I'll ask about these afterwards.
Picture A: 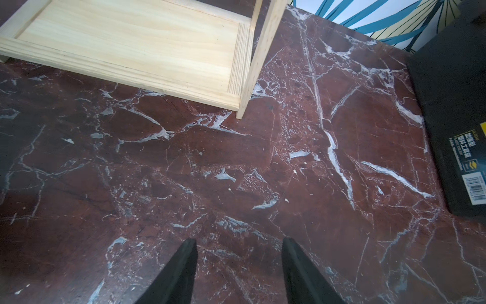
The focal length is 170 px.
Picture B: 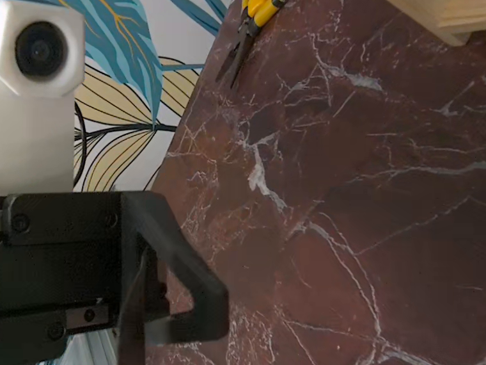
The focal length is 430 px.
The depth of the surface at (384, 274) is 0.287 m.
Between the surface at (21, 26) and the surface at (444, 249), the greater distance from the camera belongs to the surface at (444, 249).
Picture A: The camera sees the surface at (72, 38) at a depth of 0.218 m.
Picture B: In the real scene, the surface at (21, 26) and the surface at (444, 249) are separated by 0.235 m, point to point.
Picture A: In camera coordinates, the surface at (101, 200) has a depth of 0.180 m.
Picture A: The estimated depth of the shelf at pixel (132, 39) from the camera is 0.237 m.
